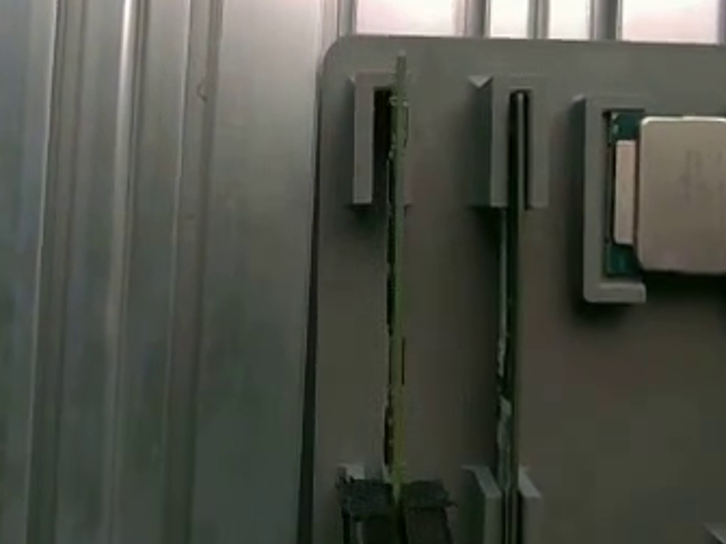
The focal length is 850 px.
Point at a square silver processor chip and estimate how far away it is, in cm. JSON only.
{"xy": [703, 208], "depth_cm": 23.3}
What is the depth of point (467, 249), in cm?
24.5
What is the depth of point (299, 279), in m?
0.25
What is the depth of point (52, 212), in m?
0.25
